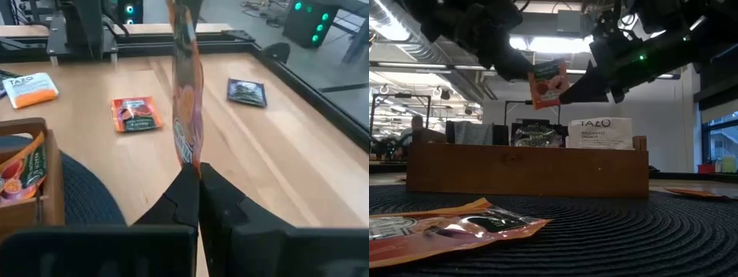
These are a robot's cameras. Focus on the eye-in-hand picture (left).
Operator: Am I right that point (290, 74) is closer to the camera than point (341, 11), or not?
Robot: Yes
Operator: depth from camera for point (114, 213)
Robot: Approximately 24.0 cm
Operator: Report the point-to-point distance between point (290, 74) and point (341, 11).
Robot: Approximately 330.9 cm
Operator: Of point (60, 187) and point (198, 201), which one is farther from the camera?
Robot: Point (60, 187)
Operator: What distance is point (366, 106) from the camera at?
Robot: Approximately 218.3 cm
